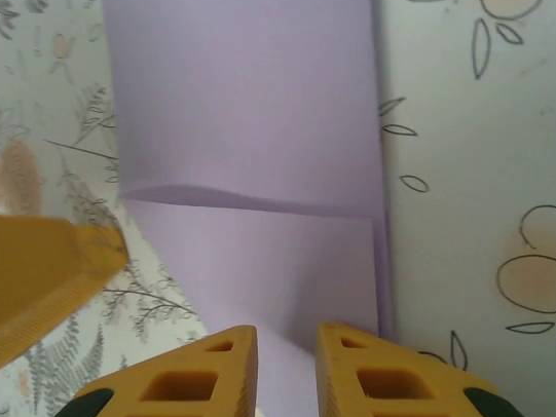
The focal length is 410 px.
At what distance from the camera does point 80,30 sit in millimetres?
146

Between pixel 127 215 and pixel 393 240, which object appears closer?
pixel 393 240

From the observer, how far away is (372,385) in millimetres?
74

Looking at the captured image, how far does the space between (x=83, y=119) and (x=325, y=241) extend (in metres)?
0.11

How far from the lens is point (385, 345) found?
3.12 inches

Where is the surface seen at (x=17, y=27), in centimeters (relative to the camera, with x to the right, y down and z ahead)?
(-11.3, -7.9, 17.4)

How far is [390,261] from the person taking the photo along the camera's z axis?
0.291 ft

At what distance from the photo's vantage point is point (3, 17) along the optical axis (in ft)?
0.59

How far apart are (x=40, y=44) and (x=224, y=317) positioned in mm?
136

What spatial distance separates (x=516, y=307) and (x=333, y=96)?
57mm

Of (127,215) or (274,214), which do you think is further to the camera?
(127,215)

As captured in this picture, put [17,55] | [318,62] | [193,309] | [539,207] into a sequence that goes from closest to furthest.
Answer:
[539,207], [318,62], [193,309], [17,55]

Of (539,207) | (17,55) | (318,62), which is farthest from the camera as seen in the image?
(17,55)

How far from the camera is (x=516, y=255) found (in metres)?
0.07

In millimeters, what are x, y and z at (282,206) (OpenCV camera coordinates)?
(1, 0, 104)

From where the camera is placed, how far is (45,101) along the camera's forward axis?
169 mm

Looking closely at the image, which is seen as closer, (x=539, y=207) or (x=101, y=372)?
(x=539, y=207)

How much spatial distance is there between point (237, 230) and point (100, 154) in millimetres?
71

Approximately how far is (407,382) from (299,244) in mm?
41

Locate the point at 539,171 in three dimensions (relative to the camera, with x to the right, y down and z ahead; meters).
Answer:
(0.045, -0.007, 0.069)

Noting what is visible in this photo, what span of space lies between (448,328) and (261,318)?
0.167ft

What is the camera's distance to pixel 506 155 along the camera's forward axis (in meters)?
0.07

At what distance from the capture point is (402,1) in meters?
0.08
